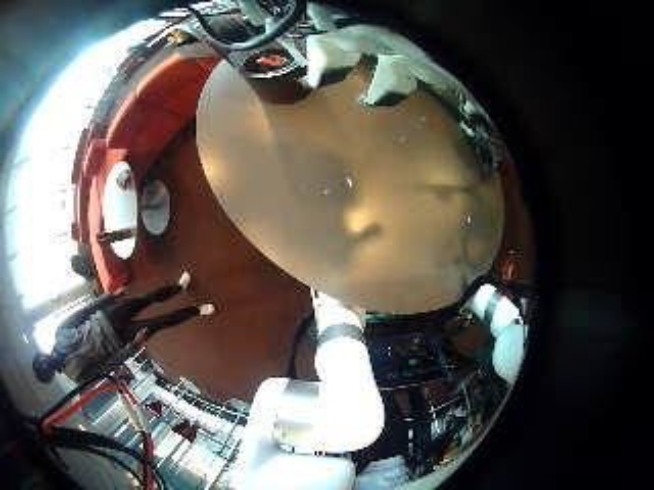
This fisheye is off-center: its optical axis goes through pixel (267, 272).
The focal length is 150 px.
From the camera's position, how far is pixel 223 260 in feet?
4.135

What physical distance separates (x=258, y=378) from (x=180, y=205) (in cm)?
209.7

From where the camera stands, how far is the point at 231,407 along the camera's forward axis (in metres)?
2.248

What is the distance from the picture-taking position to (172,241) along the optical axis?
1407 millimetres

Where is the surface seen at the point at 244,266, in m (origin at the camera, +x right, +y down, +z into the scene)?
(-0.168, -0.044, 1.212)

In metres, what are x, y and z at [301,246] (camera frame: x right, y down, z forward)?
(0.068, -0.049, 0.280)

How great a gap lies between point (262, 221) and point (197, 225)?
1168 millimetres

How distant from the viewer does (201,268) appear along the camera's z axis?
1.372m

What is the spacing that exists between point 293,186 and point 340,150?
10.9cm

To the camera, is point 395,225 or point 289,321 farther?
point 289,321

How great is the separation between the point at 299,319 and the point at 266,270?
0.481 m

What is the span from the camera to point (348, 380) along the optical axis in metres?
0.157

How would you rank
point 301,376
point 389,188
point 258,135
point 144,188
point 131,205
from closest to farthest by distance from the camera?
point 389,188 → point 258,135 → point 131,205 → point 301,376 → point 144,188

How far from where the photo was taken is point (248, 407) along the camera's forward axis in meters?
2.048

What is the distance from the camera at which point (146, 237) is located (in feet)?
5.098

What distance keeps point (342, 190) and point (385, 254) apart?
0.137 metres

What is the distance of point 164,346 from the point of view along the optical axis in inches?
89.79

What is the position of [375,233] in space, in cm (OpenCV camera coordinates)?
(19.2, -6.7, 22.8)

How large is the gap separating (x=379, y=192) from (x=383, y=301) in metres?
0.205

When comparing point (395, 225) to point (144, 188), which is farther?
point (144, 188)

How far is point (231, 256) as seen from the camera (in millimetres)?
1223

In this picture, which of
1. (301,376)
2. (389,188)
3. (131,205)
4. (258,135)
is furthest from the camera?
(301,376)

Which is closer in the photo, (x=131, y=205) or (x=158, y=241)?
(x=131, y=205)
